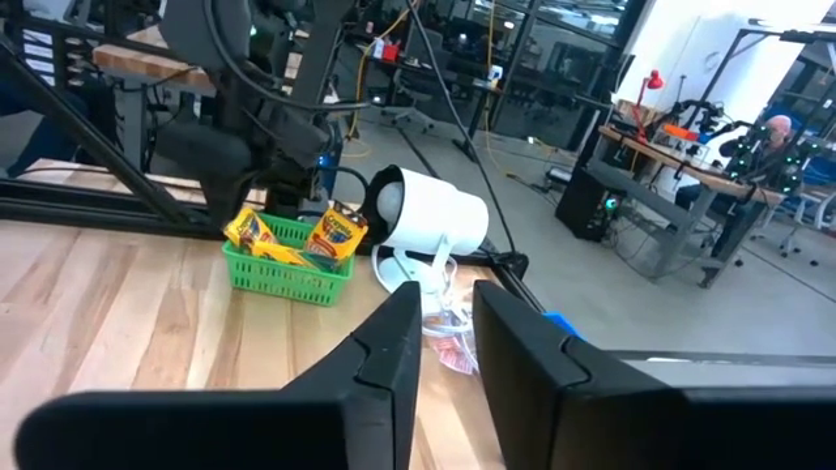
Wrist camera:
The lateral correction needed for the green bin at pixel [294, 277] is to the left.
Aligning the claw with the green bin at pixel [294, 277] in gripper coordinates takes 6.2 inches left and 6.9 inches down.
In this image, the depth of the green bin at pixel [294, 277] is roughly 20.1 inches.
